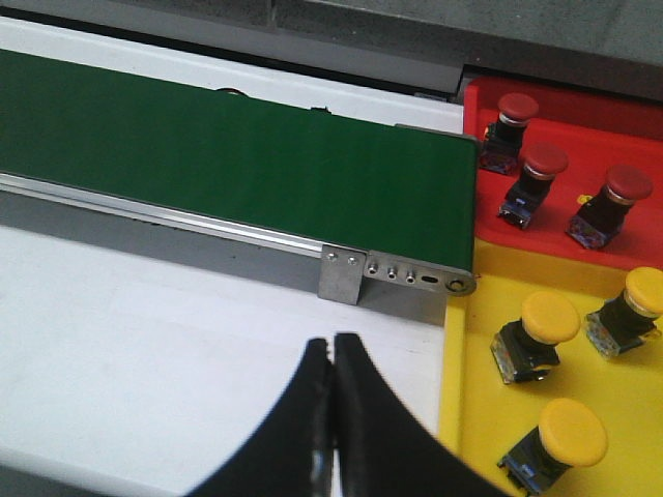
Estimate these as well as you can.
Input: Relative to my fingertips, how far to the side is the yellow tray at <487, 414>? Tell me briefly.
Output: 10.9cm right, approximately.
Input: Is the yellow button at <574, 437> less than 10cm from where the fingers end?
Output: No.
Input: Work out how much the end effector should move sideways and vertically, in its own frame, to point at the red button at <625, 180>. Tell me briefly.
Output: Go 23.7cm right and 3.4cm down.
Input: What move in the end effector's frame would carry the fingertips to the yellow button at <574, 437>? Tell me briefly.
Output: Go 13.2cm right, 13.4cm down and 13.1cm forward.
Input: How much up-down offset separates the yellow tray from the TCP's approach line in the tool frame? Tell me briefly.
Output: Approximately 17.7cm down.
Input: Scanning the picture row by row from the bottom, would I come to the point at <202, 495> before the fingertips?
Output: Yes.
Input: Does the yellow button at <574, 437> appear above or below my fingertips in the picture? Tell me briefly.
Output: In the picture, the yellow button at <574, 437> is below the fingertips.
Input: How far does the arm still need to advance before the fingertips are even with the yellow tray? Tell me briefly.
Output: About 20.2cm, forward only.
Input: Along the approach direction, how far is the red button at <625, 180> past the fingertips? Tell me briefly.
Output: 31.3cm more.
